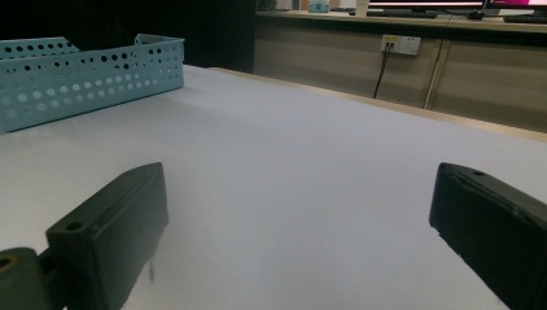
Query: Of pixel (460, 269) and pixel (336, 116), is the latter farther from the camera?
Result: Yes
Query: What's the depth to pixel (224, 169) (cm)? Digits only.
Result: 28.0
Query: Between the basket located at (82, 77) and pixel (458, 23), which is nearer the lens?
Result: basket located at (82, 77)
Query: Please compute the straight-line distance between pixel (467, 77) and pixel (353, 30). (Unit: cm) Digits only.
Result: 55.8
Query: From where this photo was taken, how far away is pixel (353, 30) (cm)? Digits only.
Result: 138.8
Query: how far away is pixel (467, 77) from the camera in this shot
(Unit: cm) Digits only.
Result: 124.2
